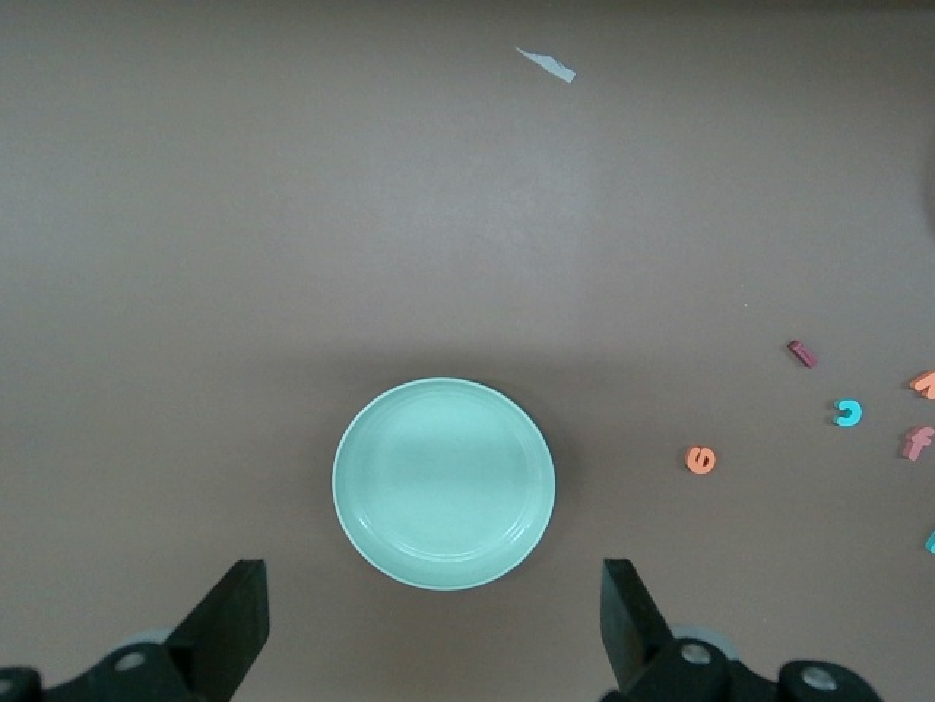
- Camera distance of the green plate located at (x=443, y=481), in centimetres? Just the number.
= 52
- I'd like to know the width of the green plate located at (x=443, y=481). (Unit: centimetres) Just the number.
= 20
